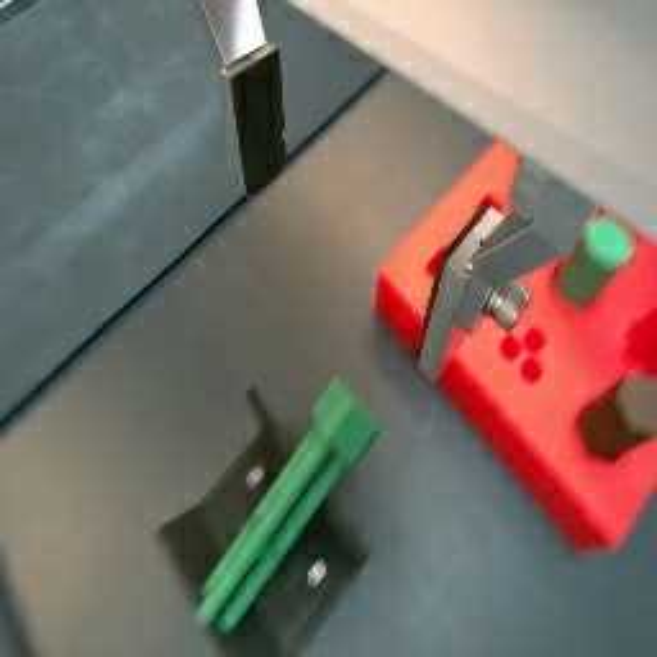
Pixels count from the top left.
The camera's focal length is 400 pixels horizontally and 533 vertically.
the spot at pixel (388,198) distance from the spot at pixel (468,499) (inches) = 9.6
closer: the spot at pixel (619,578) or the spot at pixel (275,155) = spot at pixel (275,155)
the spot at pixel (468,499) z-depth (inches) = 13.0
